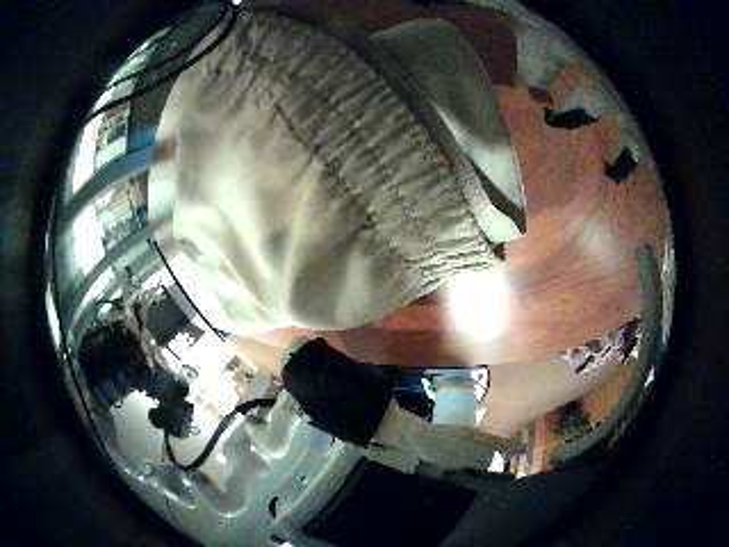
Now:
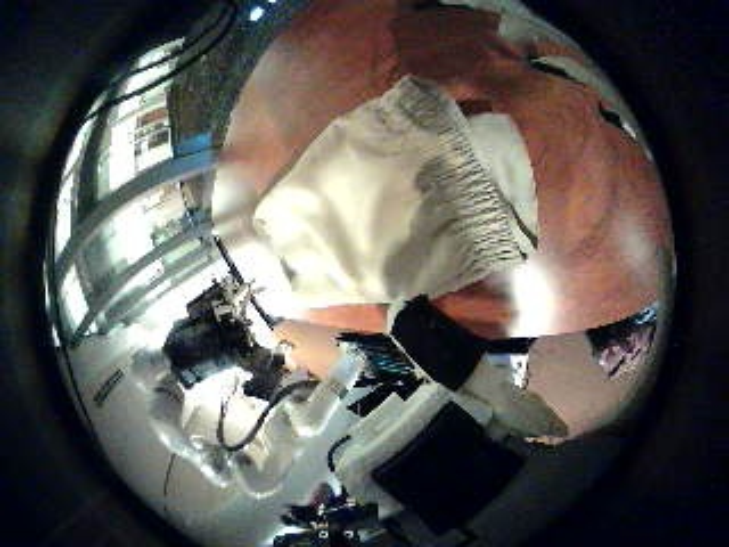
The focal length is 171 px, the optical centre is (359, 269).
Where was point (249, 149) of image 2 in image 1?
[173, 147]
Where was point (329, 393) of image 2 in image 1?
[282, 411]
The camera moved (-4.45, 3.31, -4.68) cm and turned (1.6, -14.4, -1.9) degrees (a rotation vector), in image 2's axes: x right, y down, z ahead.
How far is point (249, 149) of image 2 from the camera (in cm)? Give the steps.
In image 1: (173, 147)
Lens distortion: too large to triangulate
Depth ≈ 27.9 cm
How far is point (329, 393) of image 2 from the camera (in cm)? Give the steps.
In image 1: (282, 411)
Lens distortion: too large to triangulate
Depth ≈ 46.4 cm
